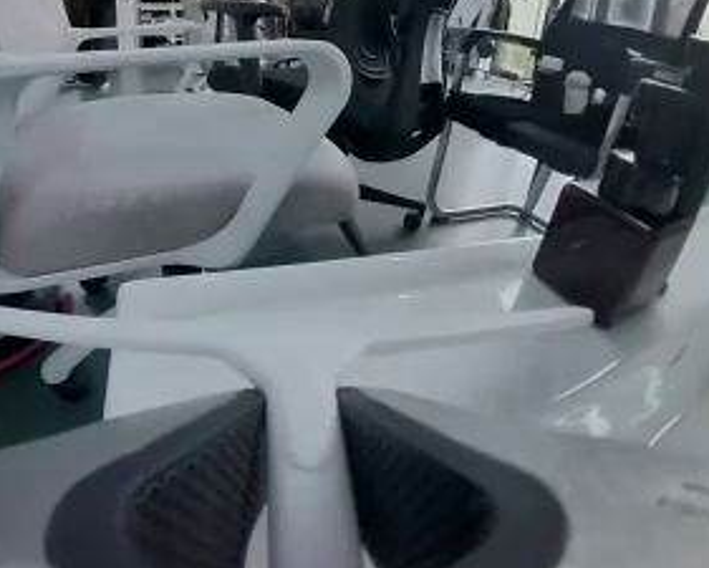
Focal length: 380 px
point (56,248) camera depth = 291 mm
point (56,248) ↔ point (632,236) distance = 437 mm
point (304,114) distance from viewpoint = 304 mm
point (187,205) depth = 338 mm
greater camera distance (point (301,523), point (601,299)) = Point (601,299)
